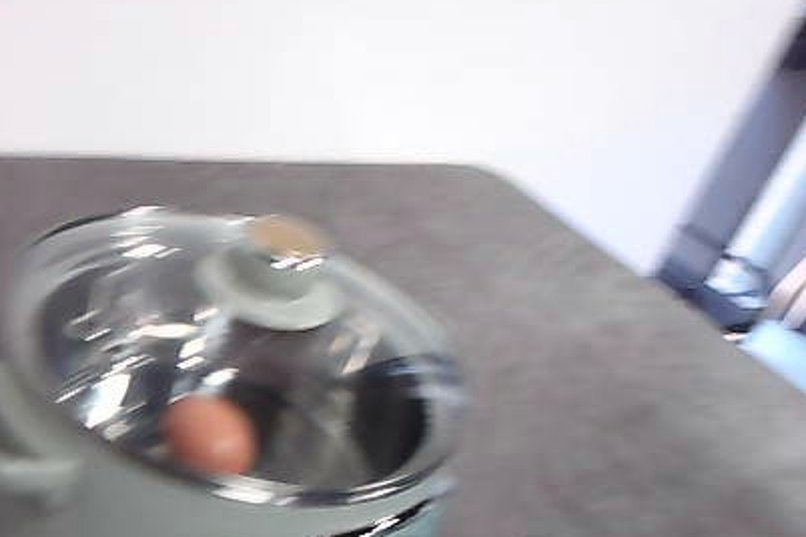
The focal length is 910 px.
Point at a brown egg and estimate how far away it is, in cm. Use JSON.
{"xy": [209, 429], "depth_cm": 47.0}
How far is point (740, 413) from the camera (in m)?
0.886
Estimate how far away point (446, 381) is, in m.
0.505
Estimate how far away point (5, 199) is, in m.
0.757
